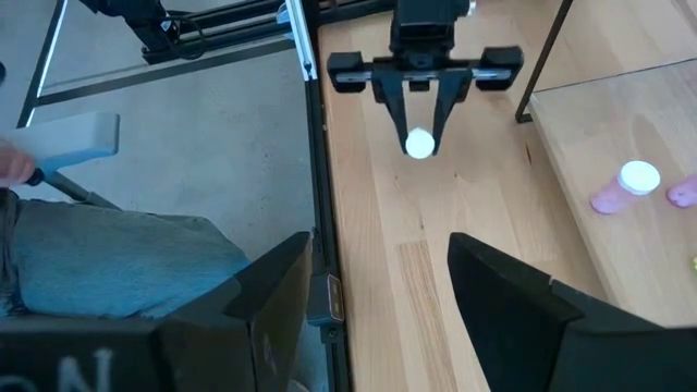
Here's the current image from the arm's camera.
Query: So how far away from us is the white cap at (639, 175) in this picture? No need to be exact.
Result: It's roughly 28 cm from the lens.
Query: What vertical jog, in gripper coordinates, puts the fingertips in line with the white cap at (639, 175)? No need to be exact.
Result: In the gripper frame, the vertical correction needed to align with the white cap at (639, 175) is 3 cm down.
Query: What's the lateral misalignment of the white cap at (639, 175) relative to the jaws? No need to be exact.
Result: For the white cap at (639, 175): 22 cm to the right.
